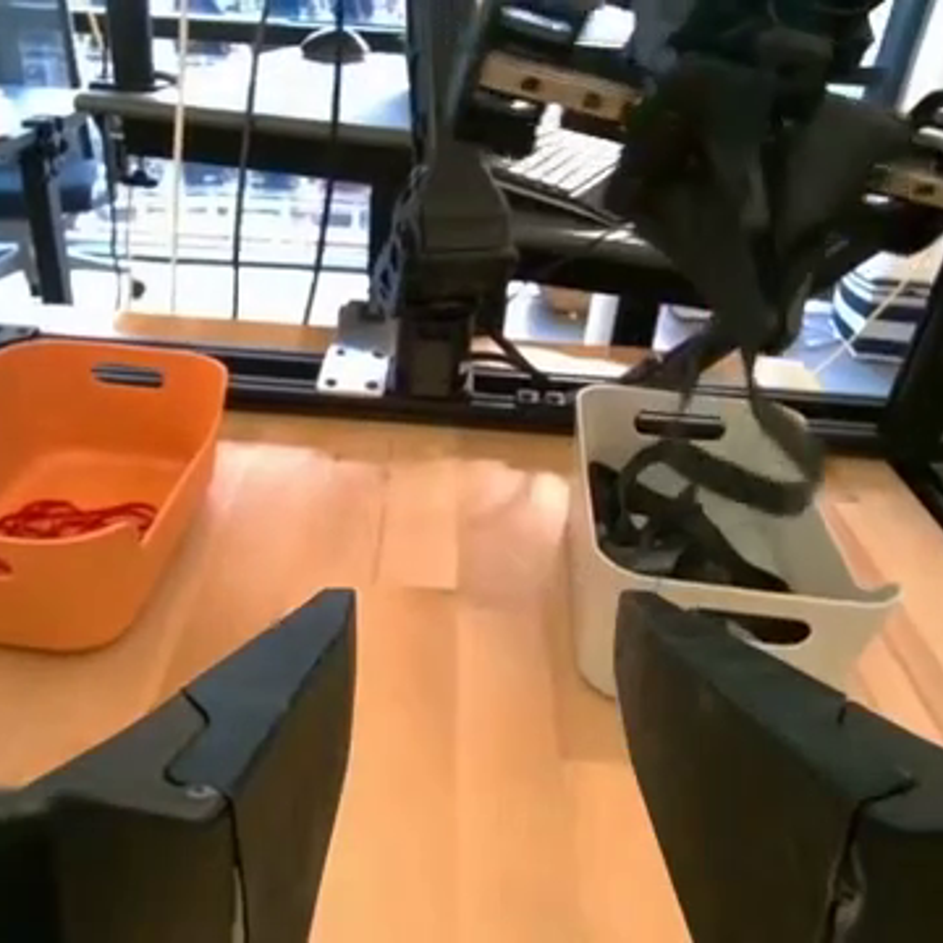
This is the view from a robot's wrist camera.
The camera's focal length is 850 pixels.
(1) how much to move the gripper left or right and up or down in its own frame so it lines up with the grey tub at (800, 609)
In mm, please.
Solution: right: 156 millimeters, down: 121 millimeters
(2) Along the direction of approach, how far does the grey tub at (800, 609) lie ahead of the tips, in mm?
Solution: 227 millimeters
